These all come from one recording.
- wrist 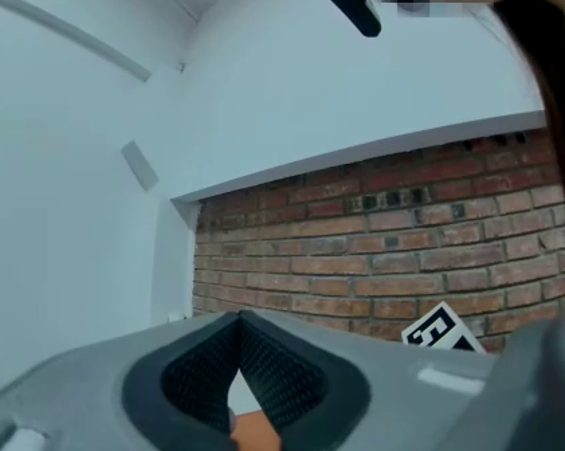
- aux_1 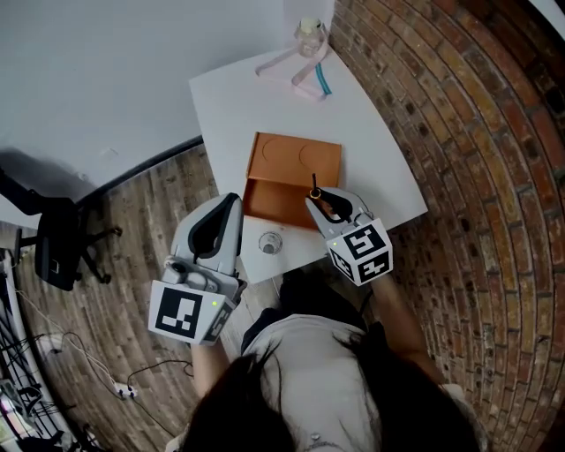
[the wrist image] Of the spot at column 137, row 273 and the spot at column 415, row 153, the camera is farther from the spot at column 137, row 273.
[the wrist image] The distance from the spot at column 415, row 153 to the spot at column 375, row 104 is 19.1 centimeters.
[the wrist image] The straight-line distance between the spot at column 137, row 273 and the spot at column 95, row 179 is 44.1 centimeters.
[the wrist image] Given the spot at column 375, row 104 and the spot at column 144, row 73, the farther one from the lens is the spot at column 144, row 73.
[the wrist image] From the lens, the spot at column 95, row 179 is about 59.0 centimeters away.
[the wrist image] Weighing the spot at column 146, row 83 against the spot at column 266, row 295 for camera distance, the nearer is the spot at column 266, row 295.
